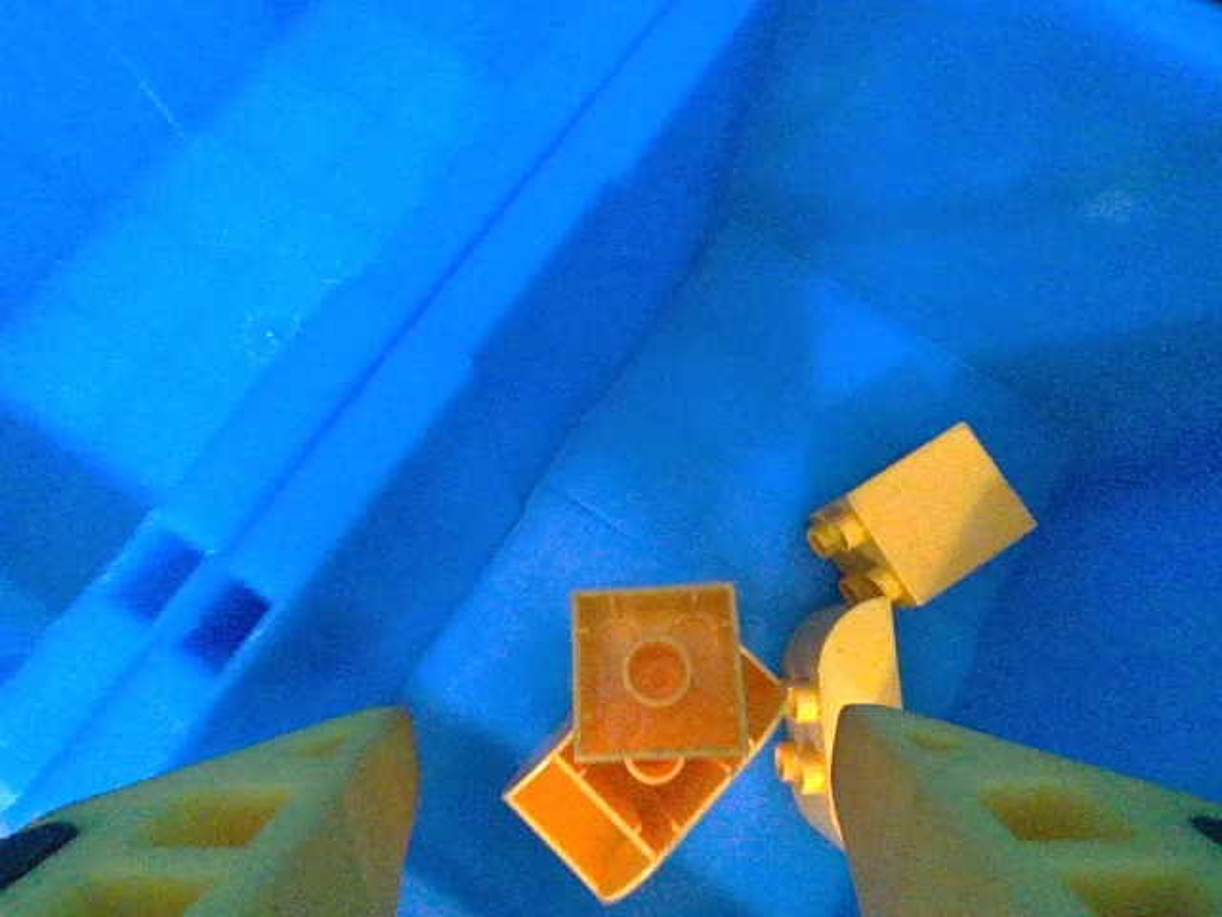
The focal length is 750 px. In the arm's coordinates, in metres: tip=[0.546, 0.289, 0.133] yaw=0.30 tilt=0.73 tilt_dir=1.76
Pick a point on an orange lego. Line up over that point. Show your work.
Orange lego: pixel (657, 671)
Spot straight below the gripper: (599, 719)
Offset right in the image ≈ 0.011 m
Offset up in the image ≈ 0.009 m
Image right, in the arm's axes = (cos(yaw), sin(yaw)) = (cos(0.30), sin(0.30)) = (0.955, 0.296)
Image up, in the arm's axes = (-sin(yaw), cos(yaw)) = (-0.296, 0.955)
Move = offset right × image right + offset up × image up = 0.011 × (0.955, 0.296) + 0.009 × (-0.296, 0.955) = (0.008, 0.012) m
New position = tip + move = (0.546, 0.289) + (0.008, 0.012) = (0.554, 0.301) m
Length of the move = √(0.008² + 0.012²) = 0.014 m
Lined up before the move (within 0.02 m)? 0.014 < 0.02, so yes
